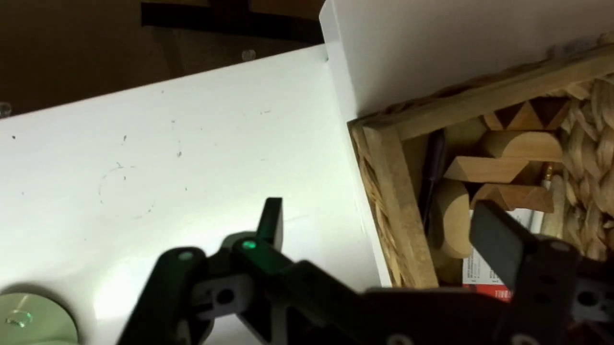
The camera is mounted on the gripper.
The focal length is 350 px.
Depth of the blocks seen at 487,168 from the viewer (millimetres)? Approximately 293mm
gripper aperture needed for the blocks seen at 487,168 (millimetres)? Approximately 21mm
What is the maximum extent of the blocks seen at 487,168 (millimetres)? Approximately 61mm
